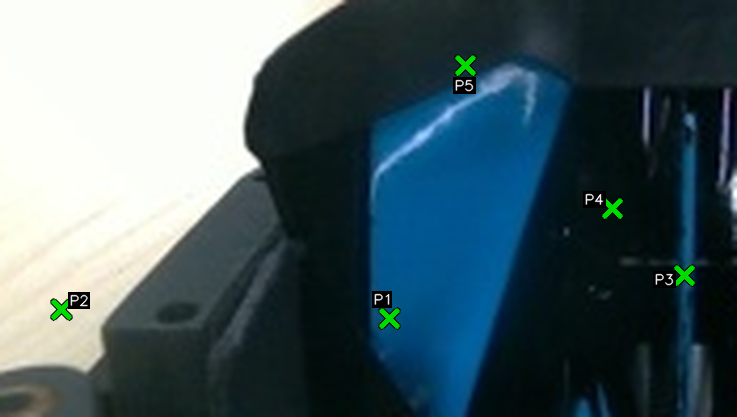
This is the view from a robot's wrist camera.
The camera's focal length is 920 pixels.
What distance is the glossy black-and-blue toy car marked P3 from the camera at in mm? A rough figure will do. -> Roughly 71 mm
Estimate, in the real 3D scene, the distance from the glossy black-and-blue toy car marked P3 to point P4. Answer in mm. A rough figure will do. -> Roughly 8 mm
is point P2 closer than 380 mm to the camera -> Yep
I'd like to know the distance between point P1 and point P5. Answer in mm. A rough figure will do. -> Roughly 23 mm
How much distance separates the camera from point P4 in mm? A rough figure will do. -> Roughly 72 mm
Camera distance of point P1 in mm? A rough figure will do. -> Roughly 81 mm
